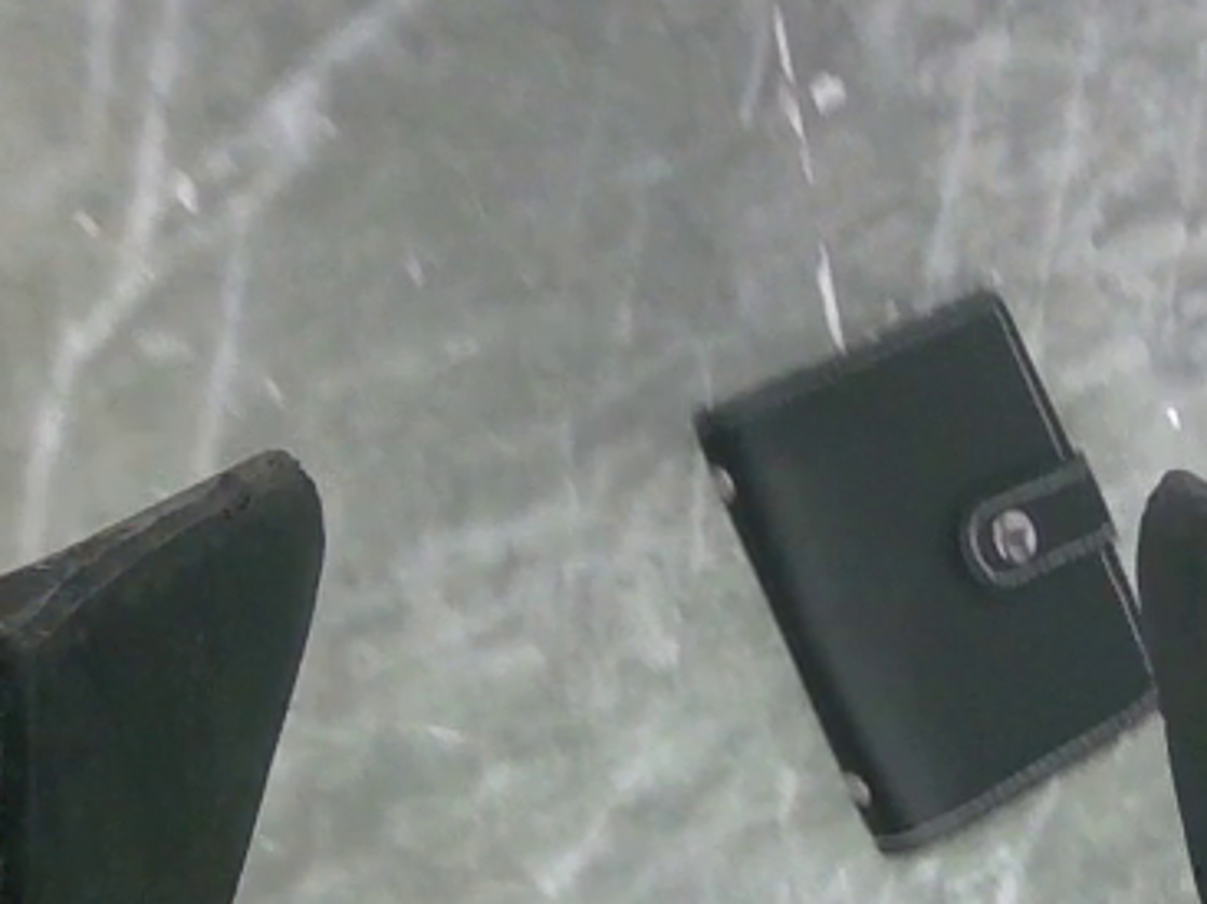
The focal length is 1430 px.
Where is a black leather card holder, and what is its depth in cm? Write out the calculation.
Position in the image: (906, 484)
Edge pixels: (850, 354), (1037, 785)
Size in pixels = sqrt((1037 - 850)**2 + (785 - 354)**2) = 470 px
Actual size ~ 10.3 cm
Depth = focal length * actual size / size in pixels = 1430 * 10.3 / 470 = 31.3 cm
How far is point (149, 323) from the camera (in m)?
0.290
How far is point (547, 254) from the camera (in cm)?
31.5
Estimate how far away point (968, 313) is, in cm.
32.6
